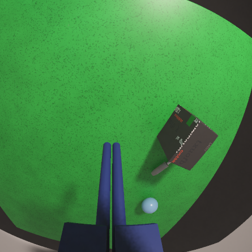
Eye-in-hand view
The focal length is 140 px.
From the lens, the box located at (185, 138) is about 0.167 m away.
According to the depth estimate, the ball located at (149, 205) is 0.280 m from the camera.
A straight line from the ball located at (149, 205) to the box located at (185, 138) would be 0.197 m long.
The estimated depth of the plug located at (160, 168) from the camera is 0.258 m.
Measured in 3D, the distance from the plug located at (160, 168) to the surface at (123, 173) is 0.074 m.
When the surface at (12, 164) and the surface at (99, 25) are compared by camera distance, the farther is the surface at (12, 164).
